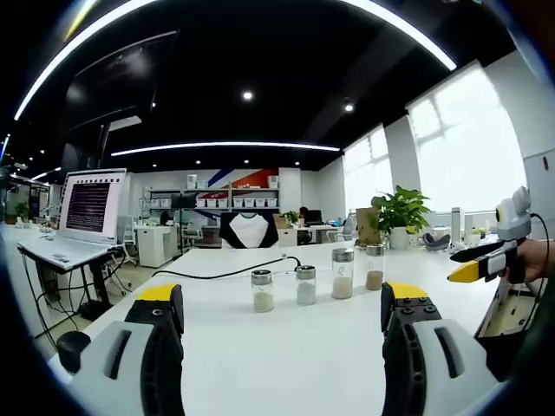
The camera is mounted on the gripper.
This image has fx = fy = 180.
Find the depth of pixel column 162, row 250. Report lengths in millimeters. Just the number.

2863

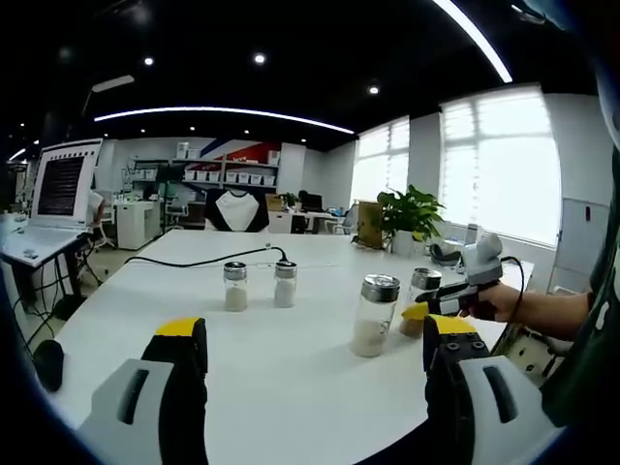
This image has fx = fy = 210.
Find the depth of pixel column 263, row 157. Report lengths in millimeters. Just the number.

5073

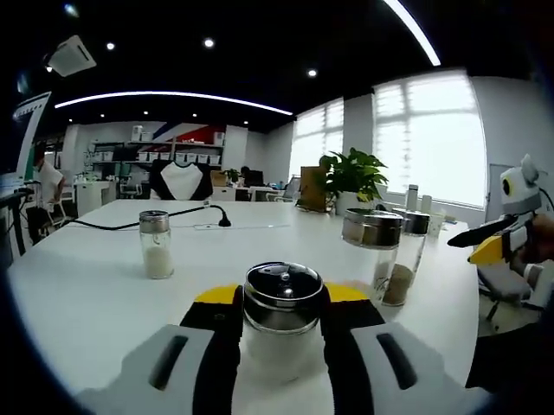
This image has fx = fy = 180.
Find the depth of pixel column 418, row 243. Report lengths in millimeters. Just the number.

162

